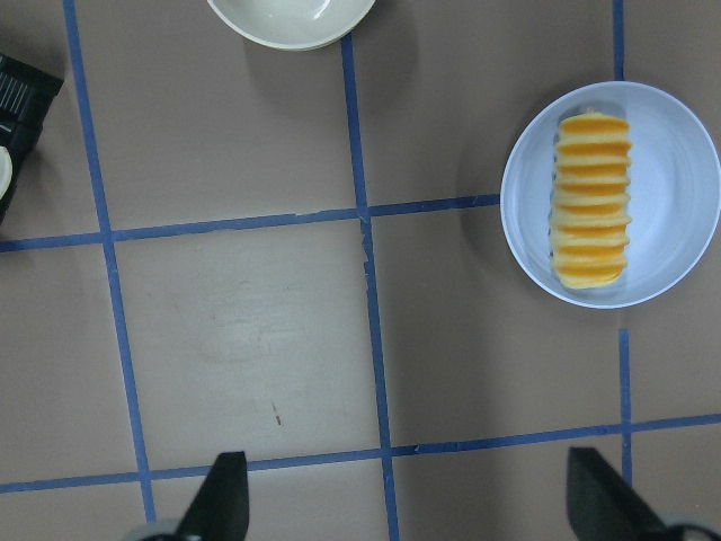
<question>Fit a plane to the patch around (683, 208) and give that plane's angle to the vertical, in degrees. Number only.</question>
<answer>52</answer>
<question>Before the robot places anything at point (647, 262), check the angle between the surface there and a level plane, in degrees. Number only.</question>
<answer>31</answer>
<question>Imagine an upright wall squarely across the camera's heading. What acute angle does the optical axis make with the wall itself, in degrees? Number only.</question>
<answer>8</answer>
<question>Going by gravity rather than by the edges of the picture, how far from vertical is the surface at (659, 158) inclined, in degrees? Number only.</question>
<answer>83</answer>
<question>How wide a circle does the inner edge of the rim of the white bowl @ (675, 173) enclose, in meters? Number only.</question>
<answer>0.19</answer>
